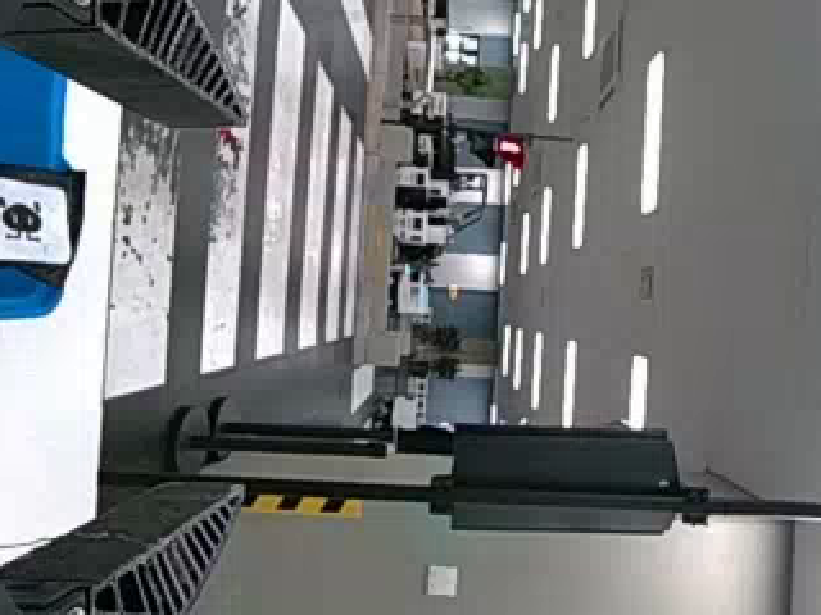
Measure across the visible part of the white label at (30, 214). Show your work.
Actual size ≈ 5.3 cm
Edges: (30, 185), (30, 262)
Size in pixels = 262 − 185 = 77 px
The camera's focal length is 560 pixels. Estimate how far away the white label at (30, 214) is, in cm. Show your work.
Distance = focal length × actual size / size in pixels = 560 × 5.3 / 77 = 38.5 cm
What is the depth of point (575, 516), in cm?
166.5
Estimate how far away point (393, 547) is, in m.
2.278
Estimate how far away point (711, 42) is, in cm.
334.8
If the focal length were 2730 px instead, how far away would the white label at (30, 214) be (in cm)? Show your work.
Distance = focal length × actual size / size in pixels = 2730 × 5.3 / 77 = 187.9 cm
